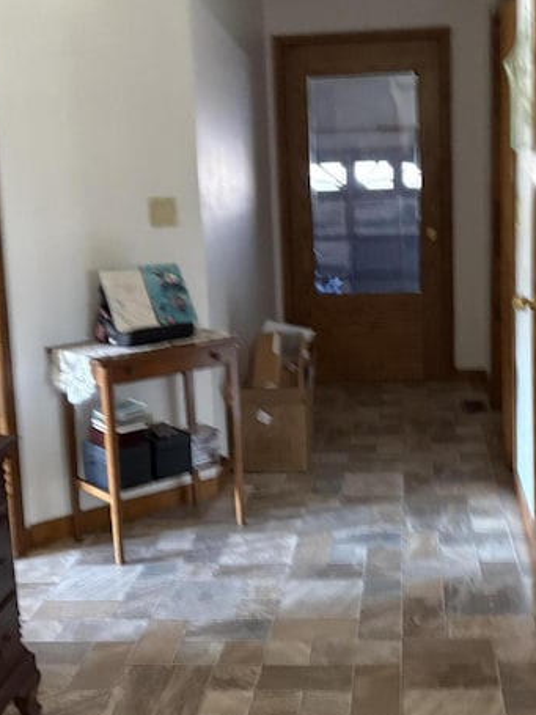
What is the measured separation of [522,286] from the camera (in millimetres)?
3735

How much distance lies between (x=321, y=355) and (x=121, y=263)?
2441 millimetres

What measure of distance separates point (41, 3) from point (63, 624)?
7.11 ft

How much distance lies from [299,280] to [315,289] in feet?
0.37

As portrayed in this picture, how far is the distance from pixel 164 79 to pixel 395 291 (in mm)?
2525

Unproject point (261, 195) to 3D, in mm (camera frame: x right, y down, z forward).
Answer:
(-33, -907, 5575)

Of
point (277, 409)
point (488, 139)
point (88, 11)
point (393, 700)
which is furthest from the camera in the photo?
point (488, 139)

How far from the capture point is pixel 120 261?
12.9 ft

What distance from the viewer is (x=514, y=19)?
382 centimetres

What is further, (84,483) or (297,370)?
(297,370)

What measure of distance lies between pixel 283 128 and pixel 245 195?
3.37 ft

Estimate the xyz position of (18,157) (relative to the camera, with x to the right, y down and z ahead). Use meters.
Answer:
(-0.89, -0.71, 3.62)

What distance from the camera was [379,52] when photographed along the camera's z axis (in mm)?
5762

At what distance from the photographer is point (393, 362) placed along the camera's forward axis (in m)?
6.13

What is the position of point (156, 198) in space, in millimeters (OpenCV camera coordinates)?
(-439, -630, 3979)

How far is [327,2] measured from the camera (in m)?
5.71

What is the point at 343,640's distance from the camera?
2952 millimetres

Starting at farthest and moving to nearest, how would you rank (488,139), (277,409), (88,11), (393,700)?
(488,139) > (277,409) > (88,11) > (393,700)

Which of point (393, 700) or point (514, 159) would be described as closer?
point (393, 700)

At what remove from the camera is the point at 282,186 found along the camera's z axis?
599 centimetres

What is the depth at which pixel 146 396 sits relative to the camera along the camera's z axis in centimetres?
406

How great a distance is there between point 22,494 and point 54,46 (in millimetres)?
1641
